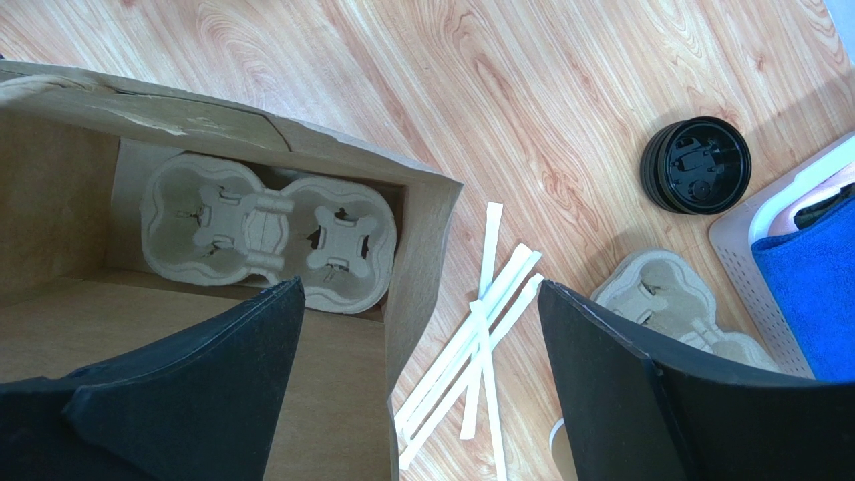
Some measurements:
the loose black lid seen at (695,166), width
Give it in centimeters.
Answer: I'd estimate 9.8 cm.
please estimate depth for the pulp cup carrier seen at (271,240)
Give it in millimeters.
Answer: Roughly 368 mm from the viewpoint.
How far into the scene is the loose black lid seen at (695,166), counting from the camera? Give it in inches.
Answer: 16.1 in.
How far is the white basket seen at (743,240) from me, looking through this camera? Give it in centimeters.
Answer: Somewhere near 36.7 cm.
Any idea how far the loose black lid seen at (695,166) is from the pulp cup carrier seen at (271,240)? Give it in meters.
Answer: Around 0.399 m.
